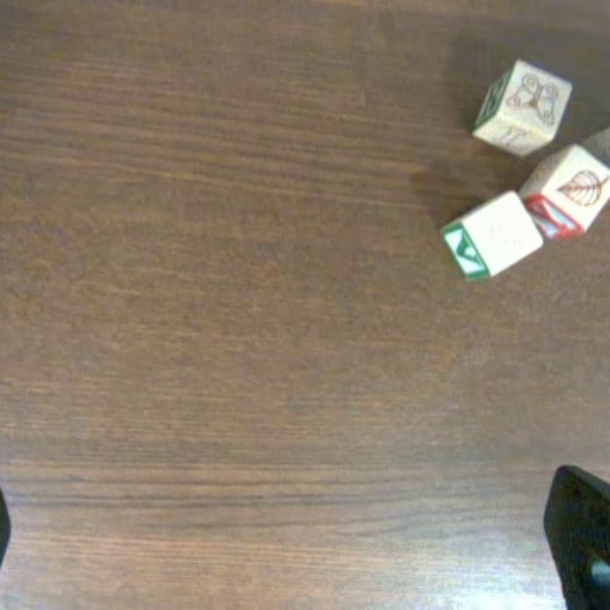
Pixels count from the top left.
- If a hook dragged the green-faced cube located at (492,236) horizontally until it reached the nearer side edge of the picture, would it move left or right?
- right
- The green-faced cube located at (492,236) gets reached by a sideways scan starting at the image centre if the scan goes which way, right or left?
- right
